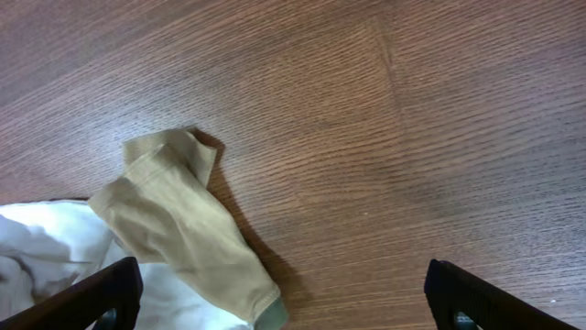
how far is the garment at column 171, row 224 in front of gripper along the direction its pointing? Around 9.9 centimeters.
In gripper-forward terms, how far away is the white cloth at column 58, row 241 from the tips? Around 12.5 centimeters.
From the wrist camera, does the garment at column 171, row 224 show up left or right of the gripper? Left.
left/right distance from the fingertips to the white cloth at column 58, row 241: Left by 19.6 centimeters.
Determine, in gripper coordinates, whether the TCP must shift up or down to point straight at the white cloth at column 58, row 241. Down.
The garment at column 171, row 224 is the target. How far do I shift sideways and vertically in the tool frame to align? Left by 8.4 centimeters; down by 5.3 centimeters.
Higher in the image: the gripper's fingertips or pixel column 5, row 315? The gripper's fingertips.
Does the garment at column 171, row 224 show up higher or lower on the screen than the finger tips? Higher.
